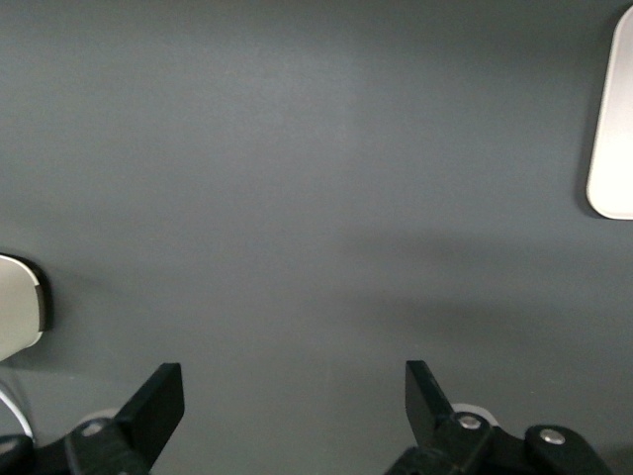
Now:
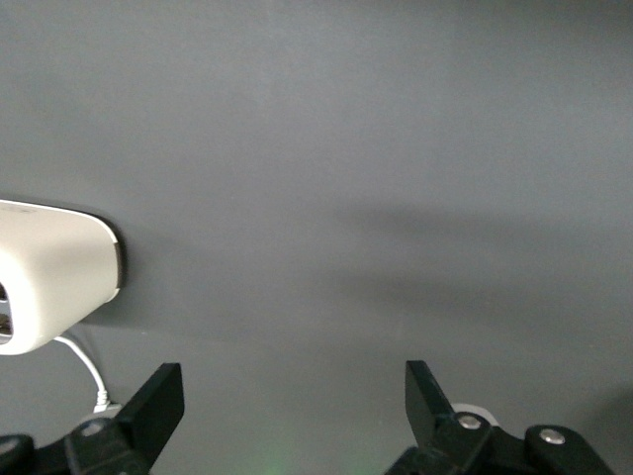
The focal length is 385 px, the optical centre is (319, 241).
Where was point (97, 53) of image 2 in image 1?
[18, 102]
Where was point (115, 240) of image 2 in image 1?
[36, 283]
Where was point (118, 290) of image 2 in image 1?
[41, 334]
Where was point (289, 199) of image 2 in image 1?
[206, 241]
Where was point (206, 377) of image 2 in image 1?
hidden
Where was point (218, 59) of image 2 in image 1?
[131, 106]
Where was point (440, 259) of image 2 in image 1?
[362, 302]
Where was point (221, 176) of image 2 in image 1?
[139, 219]
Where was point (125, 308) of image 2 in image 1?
[48, 352]
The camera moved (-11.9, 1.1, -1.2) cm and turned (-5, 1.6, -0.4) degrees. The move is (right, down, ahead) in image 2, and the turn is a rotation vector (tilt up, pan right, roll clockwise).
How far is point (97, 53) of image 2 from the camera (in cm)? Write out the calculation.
In image 1: (18, 102)
Lens distortion: small
Without the rotation = (18, 102) rotated by (5, -1.6, 0.4) degrees = (-10, 57)
Disparity in x = -10 - 97 = -107 px
Pixels from centre = -10 - 319 = -329 px
Depth = (focal length * move right - pixels from centre * move ahead) / disparity = (385 * (-11.9) - (-329) * (-1.2)) / (-107) = (-4581.5 - 394.8) / (-107) = -4976.3 / (-107) = 46.5 cm
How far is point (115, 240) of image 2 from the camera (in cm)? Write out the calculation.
In image 1: (36, 283)
Lens distortion: small
Without the rotation = (36, 283) rotated by (5, -1.6, 0.4) degrees = (21, 248)
Disparity in x = 21 - 115 = -94 px
Pixels from centre = 21 - 319 = -298 px
Depth = (focal length * move right - pixels from centre * move ahead) / disparity = (385 * (-11.9) - (-298) * (-1.2)) / (-94) = (-4581.5 - 357.6) / (-94) = -4939.1 / (-94) = 52.5 cm
